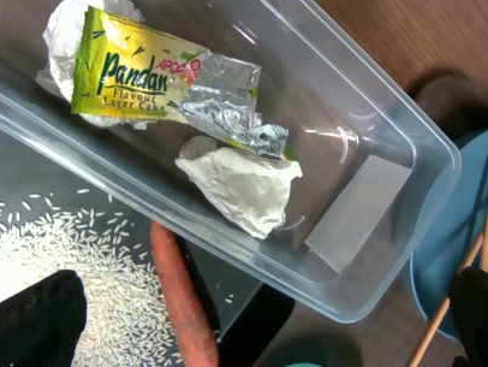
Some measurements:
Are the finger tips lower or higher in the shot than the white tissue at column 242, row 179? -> lower
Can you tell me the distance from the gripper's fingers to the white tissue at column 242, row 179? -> 6.6 inches
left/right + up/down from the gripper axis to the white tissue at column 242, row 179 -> 0.6 inches left; 2.4 inches down
